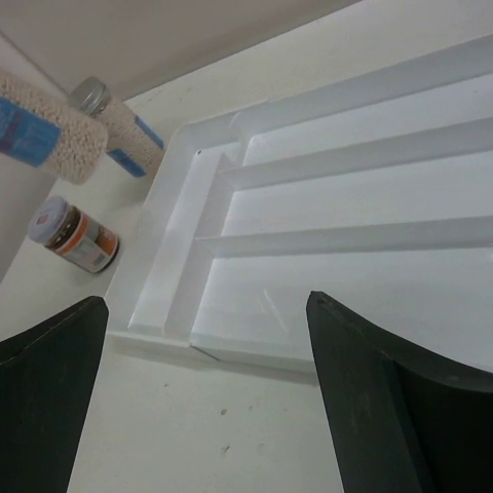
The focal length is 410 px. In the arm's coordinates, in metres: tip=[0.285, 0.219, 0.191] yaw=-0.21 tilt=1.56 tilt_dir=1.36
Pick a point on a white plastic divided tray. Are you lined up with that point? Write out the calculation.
White plastic divided tray: pixel (380, 190)
Spot straight below the gripper: (364, 415)
Gap right in the image ~ 0.057 m
Gap up in the image ~ 0.168 m
Image right, in the arm's axes = (cos(yaw), sin(yaw)) = (cos(-0.21), sin(-0.21)) = (0.978, -0.208)
Image up, in the arm's axes = (-sin(yaw), cos(yaw)) = (0.208, 0.978)
Move = gap right * image right + gap up * image up = 0.057 * (0.978, -0.208) + 0.168 * (0.208, 0.978) = (0.091, 0.152) m
New position = tip + move = (0.285, 0.219) + (0.091, 0.152) = (0.376, 0.371) m
Distance to move = sqrt(0.091**2 + 0.152**2) = 0.177 m
Lined up (within 0.02 m)? 0.177 >= 0.02, so no
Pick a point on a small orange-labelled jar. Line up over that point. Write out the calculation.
Small orange-labelled jar: pixel (61, 226)
Spot straight below the gripper: (364, 415)
Gap right in the image ~ -0.265 m
Gap up in the image ~ 0.238 m
Image right, in the arm's axes = (cos(yaw), sin(yaw)) = (cos(-0.21), sin(-0.21)) = (0.978, -0.208)
Image up, in the arm's axes = (-sin(yaw), cos(yaw)) = (0.208, 0.978)
Move = gap right * image right + gap up * image up = -0.265 * (0.978, -0.208) + 0.238 * (0.208, 0.978) = (-0.210, 0.288) m
New position = tip + move = (0.285, 0.219) + (-0.210, 0.288) = (0.075, 0.507) m
Distance to move = sqrt((-0.210)**2 + 0.288**2) = 0.356 m
Already lined up (within 0.02 m)? 0.356 >= 0.02, so no
